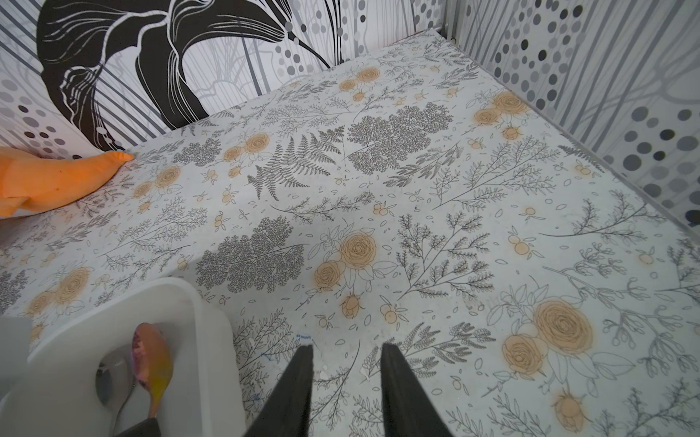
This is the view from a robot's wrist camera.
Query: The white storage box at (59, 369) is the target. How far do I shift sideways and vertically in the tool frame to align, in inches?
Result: Left by 10 inches; down by 4 inches
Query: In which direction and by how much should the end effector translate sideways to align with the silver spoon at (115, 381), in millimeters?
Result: Left by 209 millimeters
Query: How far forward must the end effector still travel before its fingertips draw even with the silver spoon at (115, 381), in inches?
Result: Around 3 inches
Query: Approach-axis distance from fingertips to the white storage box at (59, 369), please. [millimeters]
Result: Around 67 millimeters
